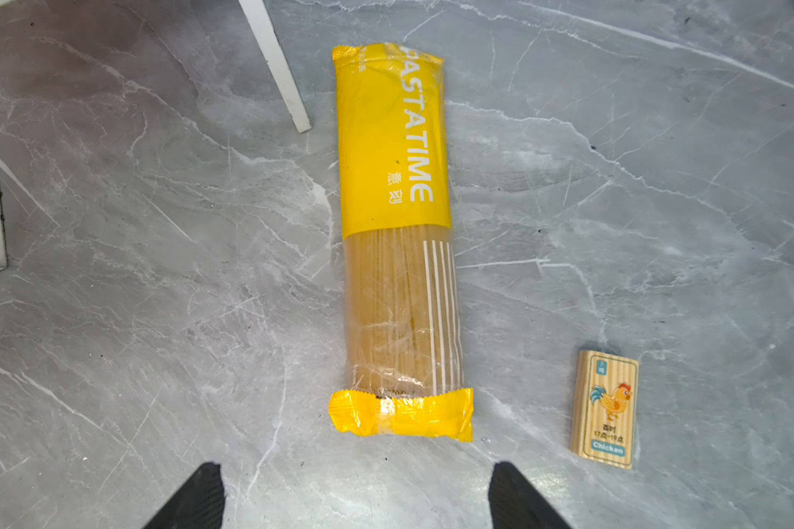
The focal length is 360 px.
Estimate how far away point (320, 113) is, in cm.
30.5
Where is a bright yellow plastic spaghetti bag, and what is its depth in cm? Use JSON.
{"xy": [407, 396], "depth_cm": 21.0}
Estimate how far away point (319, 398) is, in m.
0.254
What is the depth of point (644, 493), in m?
0.217
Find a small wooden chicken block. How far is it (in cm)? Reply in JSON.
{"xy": [607, 373], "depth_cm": 22.1}
